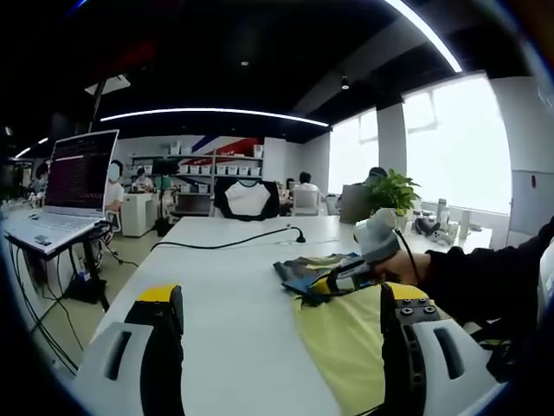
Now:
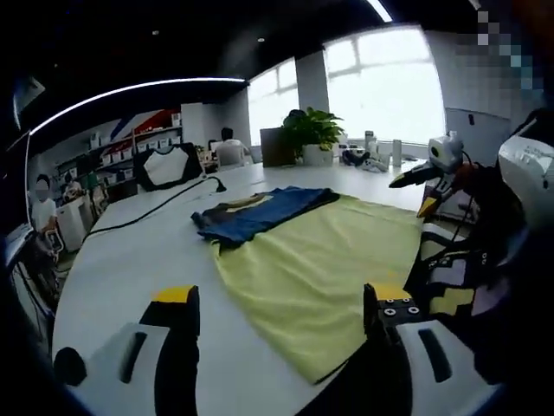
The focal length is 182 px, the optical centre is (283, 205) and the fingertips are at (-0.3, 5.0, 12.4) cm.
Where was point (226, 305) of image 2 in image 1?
[300, 354]
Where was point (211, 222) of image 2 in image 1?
[292, 275]
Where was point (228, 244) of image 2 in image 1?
[308, 302]
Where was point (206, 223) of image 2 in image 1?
[288, 275]
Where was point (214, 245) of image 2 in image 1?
[296, 301]
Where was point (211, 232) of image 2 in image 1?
[293, 286]
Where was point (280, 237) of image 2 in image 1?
[352, 304]
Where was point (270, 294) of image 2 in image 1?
[339, 352]
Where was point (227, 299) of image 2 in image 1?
[302, 349]
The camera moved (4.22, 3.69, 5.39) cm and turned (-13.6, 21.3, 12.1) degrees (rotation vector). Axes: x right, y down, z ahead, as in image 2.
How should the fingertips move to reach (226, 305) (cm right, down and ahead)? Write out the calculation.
Same point in image 1: (300, 354)
Lens distortion: too large to triangulate
Estimated depth ~ 16.2 cm
Right of the camera ~ -5.9 cm
Down from the camera ~ 10.3 cm
From the fingertips = (right, down, depth) - fingertips = (-5.9, 10.3, 16.2) - (-0.3, 5.0, 12.4) = (-5.6, 5.3, 3.8) cm
Is that point where the fingertips would close? no
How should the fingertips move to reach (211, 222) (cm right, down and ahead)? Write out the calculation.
Same point in image 1: (292, 275)
Lens distortion: too large to triangulate
Estimated depth ~ 35.0 cm
Right of the camera ~ -14.7 cm
Down from the camera ~ 3.4 cm
From the fingertips = (right, down, depth) - fingertips = (-14.7, 3.4, 35.0) - (-0.3, 5.0, 12.4) = (-14.4, -1.6, 22.6) cm
Is that point where the fingertips would close? no
